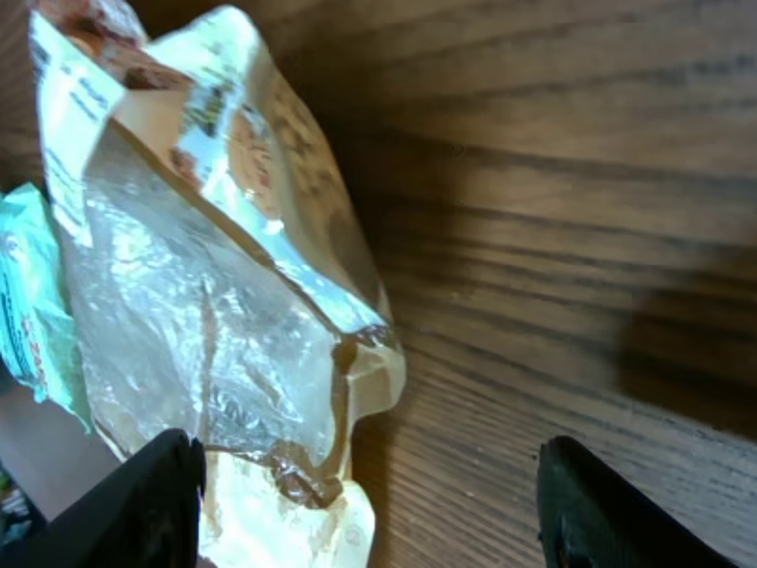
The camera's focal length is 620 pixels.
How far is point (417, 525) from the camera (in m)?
0.159
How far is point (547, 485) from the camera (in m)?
0.091
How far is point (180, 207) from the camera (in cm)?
11.9
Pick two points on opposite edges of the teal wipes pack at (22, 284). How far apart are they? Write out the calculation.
Actual size ≈ 10.0 cm
Endpoints: (5, 195), (44, 398)
Size in the image = √((44 - 5)² + (398 - 195)²) = 207 px
